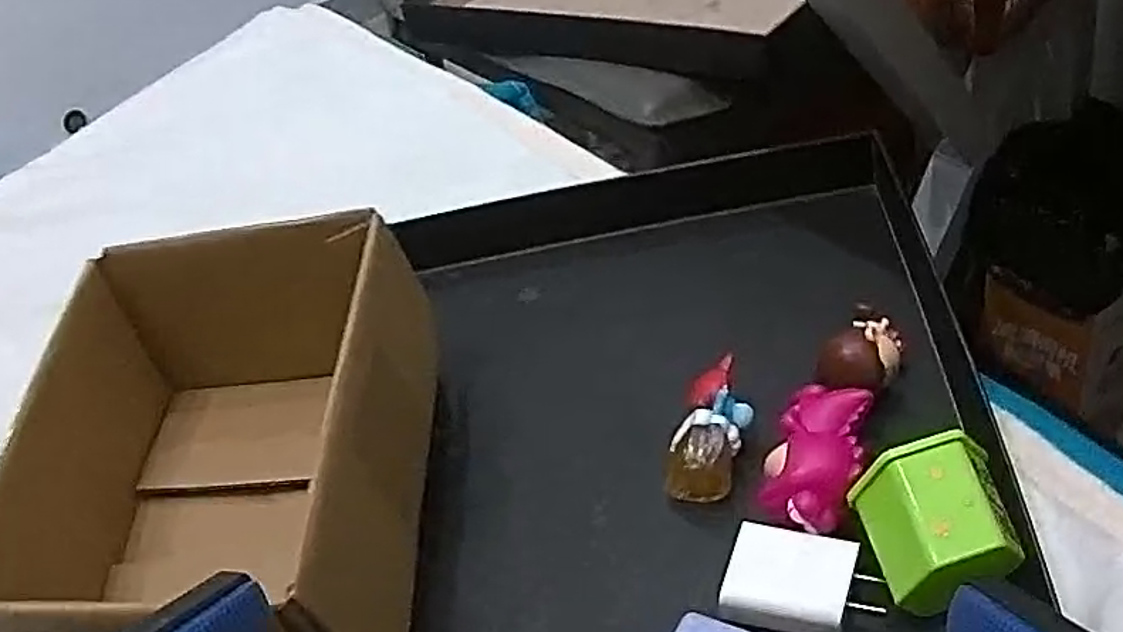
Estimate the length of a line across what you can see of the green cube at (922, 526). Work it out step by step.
Physical size: about 4.9 cm
Endpoints: (870, 550), (995, 494)
Size in the image = sqrt((995 - 870)^2 + (550 - 494)^2) = 137 px
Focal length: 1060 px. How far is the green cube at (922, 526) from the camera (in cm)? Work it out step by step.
Depth = focal length * physical size / size in the image = 1060 * 4.9 / 137 = 37.9 cm
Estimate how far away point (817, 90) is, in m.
0.732
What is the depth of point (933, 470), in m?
0.365
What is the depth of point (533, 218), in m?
0.548
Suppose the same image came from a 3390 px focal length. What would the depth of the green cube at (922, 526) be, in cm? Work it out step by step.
Depth = focal length * physical size / size in the image = 3390 * 4.9 / 137 = 121.2 cm
